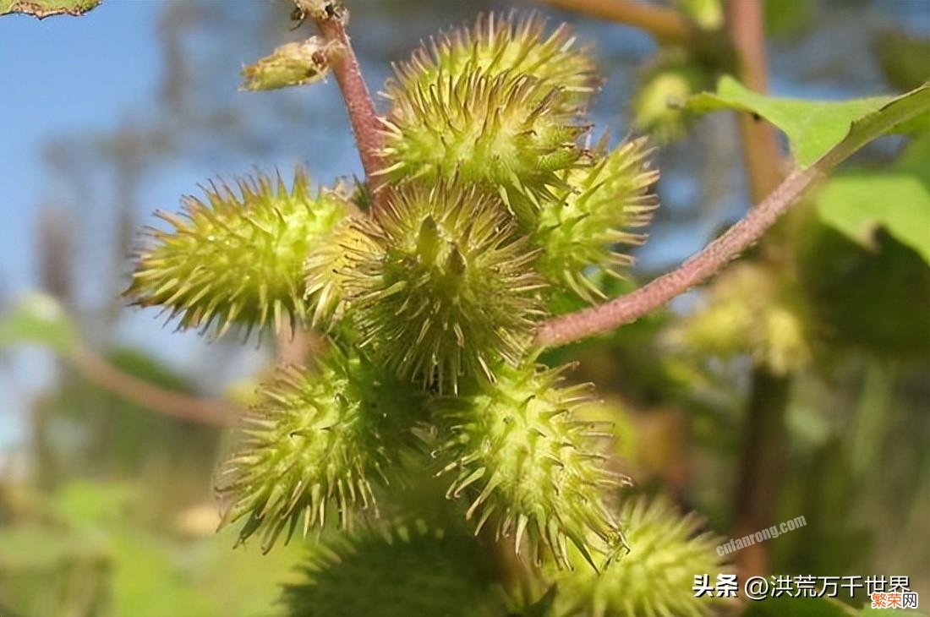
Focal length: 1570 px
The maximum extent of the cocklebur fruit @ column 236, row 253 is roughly 2.2 centimeters.
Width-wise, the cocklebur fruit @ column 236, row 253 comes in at 1.5 centimeters.
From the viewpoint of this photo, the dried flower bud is 13.9 centimeters away.
